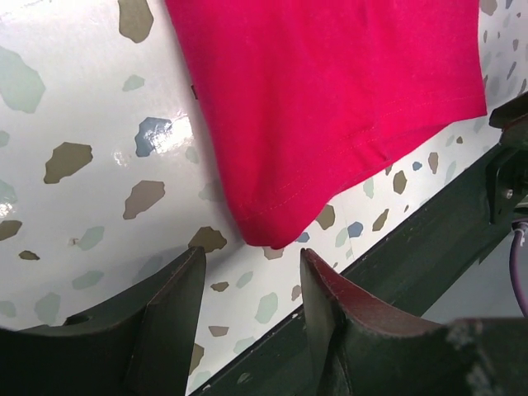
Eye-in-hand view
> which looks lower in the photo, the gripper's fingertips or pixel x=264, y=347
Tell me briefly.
Pixel x=264, y=347 is lower in the photo.
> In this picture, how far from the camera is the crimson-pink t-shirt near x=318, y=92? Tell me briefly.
0.152 metres.
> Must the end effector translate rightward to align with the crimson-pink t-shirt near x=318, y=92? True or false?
true
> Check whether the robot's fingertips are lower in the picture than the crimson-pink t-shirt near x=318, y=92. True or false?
True.
